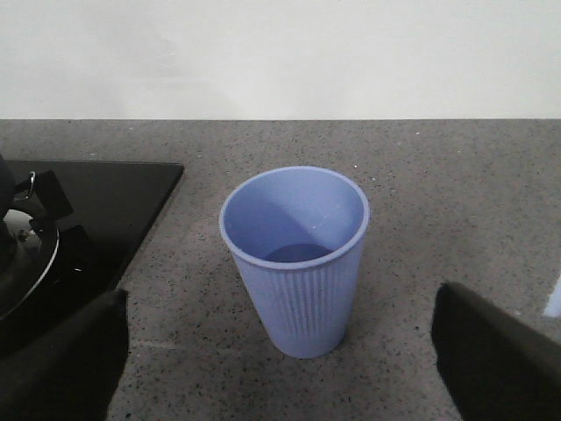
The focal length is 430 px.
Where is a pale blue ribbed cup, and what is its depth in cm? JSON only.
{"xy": [294, 221], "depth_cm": 28.5}
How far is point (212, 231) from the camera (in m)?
0.386
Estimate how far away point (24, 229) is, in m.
0.389
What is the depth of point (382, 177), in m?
0.419
